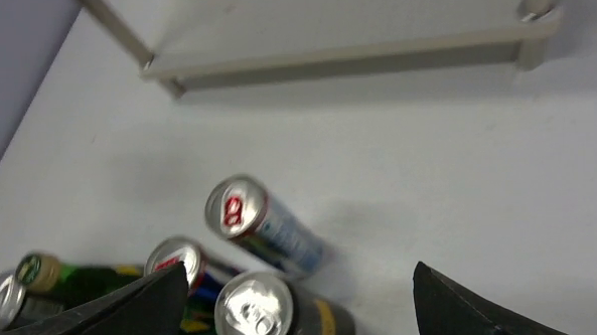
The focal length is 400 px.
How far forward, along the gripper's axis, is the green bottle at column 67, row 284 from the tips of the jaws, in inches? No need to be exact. around 3 in
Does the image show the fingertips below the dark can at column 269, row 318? no
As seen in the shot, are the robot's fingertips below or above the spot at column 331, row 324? above
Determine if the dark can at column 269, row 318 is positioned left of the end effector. yes
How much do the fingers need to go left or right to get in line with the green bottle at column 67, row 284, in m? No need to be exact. left: 0.18 m
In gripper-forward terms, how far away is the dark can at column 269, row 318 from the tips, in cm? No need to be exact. around 3 cm
